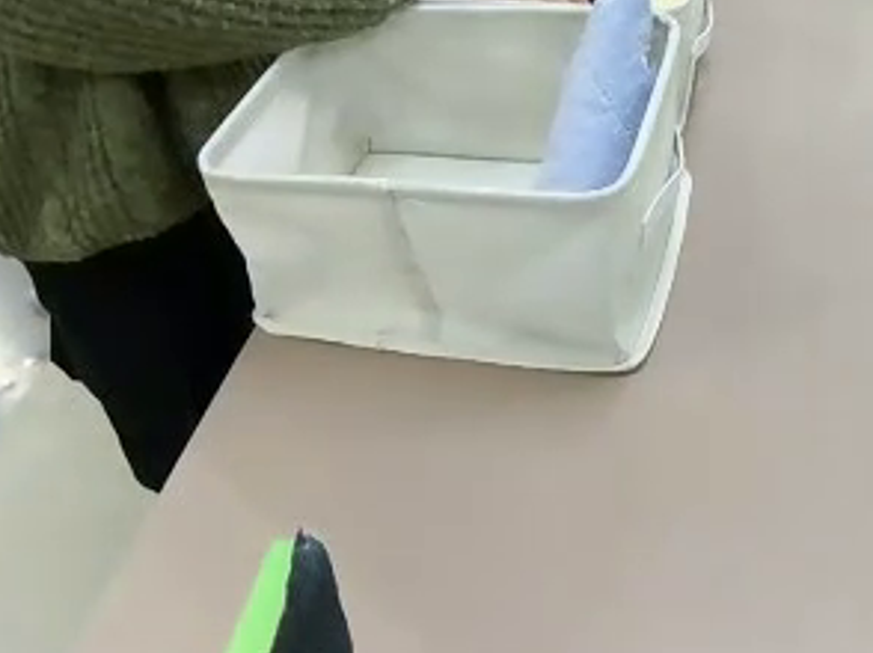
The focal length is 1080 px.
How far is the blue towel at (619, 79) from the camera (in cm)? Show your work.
Real size ~ 5.3 cm
Endpoints: (571, 67), (651, 88)
Size in the image = sqrt((651 - 571)**2 + (88 - 67)**2) = 83 px
Distance = focal length * real size / size in the image = 1080 * 5.3 / 83 = 69.0 cm
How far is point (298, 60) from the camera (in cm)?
78.9
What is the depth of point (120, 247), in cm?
84.7
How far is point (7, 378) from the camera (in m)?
2.071
